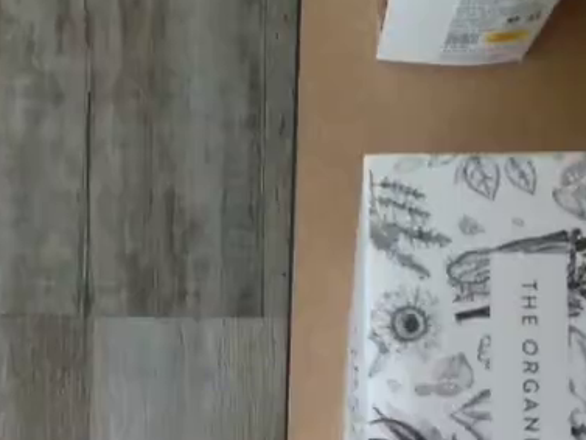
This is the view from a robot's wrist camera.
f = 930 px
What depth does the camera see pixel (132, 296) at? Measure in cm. Close to 44.8 centimetres.
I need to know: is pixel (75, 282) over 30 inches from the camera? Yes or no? no
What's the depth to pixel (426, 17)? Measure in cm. 32.9 centimetres.
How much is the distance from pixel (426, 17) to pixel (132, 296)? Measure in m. ~0.201 metres
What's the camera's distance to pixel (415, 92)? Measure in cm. It's 38.3 centimetres away.
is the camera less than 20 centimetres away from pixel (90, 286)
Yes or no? no
